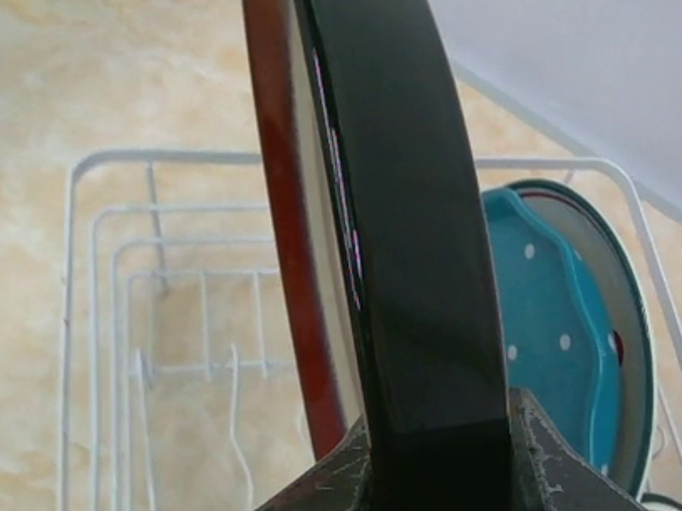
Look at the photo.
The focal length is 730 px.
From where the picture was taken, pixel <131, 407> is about four hundred thirty millimetres away.
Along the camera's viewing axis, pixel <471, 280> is one hundred fifteen millimetres out.
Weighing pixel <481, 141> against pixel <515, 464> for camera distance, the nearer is pixel <515, 464>.
